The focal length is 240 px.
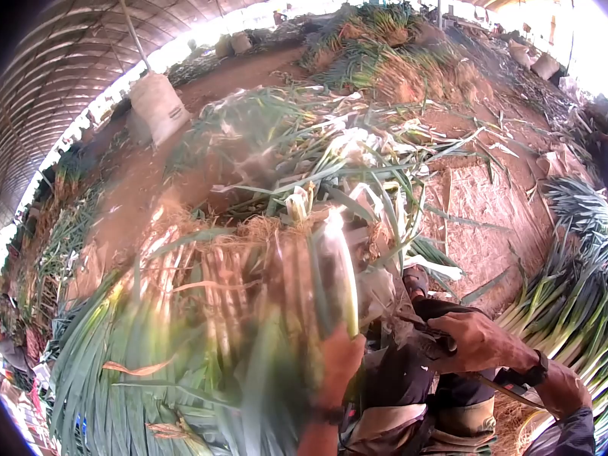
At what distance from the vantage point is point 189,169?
1590mm

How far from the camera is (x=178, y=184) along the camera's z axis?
156.3 cm

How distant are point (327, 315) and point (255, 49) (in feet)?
18.48

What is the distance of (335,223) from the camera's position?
0.62 meters

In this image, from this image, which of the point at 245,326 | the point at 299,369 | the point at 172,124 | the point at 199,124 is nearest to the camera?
the point at 299,369

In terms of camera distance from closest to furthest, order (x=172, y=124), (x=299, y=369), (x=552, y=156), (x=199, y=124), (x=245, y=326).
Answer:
1. (x=299, y=369)
2. (x=245, y=326)
3. (x=552, y=156)
4. (x=199, y=124)
5. (x=172, y=124)

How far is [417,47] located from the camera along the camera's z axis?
1501 millimetres

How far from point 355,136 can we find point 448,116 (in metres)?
0.79

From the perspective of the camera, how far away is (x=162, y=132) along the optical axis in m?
1.98

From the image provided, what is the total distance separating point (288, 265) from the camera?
1.968 feet

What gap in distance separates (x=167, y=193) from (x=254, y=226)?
1.21 m

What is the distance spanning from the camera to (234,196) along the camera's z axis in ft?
4.09

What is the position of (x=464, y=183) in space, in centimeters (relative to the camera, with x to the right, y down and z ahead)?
(81.1, -23.7, 97.6)

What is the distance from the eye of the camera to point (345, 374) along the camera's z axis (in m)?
0.34

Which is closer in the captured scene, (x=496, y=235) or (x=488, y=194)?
(x=496, y=235)

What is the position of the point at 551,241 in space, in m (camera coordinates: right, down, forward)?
(1.145, 0.044, 0.614)

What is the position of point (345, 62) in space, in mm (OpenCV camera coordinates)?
(345, -1499, 1708)

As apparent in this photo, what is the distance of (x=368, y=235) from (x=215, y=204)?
93.5 centimetres

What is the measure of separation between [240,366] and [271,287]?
0.705ft

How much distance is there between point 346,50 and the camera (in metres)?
1.73

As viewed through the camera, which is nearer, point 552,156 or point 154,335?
point 154,335

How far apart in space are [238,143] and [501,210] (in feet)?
5.34

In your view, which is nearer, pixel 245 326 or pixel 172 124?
pixel 245 326
